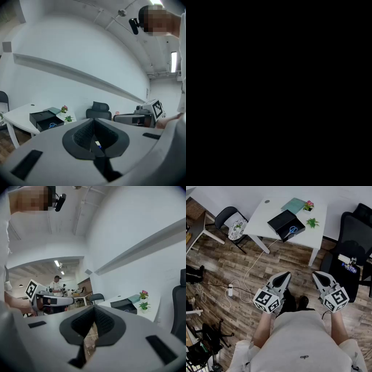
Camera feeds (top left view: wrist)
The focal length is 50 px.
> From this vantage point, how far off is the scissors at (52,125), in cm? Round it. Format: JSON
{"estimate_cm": 41}
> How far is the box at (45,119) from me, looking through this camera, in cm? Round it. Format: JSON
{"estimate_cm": 38}
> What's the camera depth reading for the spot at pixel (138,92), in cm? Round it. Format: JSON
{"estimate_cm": 187}
